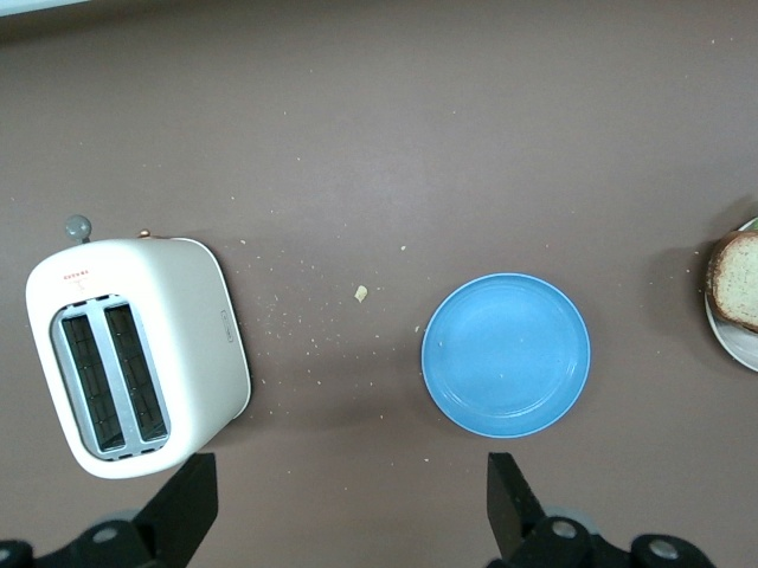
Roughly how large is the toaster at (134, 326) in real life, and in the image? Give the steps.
Physical size ≈ 21.4 cm
Opposite edges: (110, 239), (172, 465)
Size in pixels = √((172 − 110)² + (465 − 239)²) = 234 px
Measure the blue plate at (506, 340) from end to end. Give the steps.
Physical size ≈ 19.6 cm
Opposite edges: (422, 355), (589, 355)
Size in pixels = 589 − 422 = 167 px
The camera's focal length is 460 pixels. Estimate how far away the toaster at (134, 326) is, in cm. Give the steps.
Depth = focal length × physical size ÷ size in pixels = 460 × 21.4 ÷ 234 = 42.1 cm
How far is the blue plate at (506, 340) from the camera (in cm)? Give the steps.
Depth = focal length × physical size ÷ size in pixels = 460 × 19.6 ÷ 167 = 54.0 cm
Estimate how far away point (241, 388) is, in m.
0.54
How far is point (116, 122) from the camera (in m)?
0.56
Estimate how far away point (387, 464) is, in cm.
58.2
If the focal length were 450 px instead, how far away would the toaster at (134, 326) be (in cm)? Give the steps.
Depth = focal length × physical size ÷ size in pixels = 450 × 21.4 ÷ 234 = 41.2 cm
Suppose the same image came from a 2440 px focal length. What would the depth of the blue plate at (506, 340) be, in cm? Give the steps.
Depth = focal length × physical size ÷ size in pixels = 2440 × 19.6 ÷ 167 = 286.4 cm
